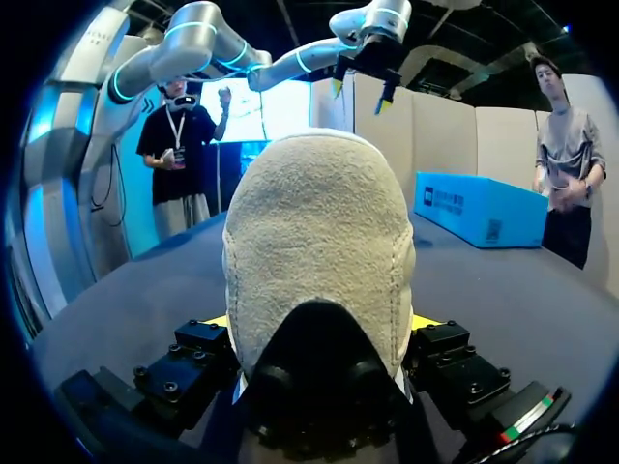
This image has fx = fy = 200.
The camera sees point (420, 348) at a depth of 7.3 cm.
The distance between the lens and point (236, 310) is 7.0 cm.
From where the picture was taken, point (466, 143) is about 163.4 cm away.
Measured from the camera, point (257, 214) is 7.4 cm away.
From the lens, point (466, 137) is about 161.3 cm away.
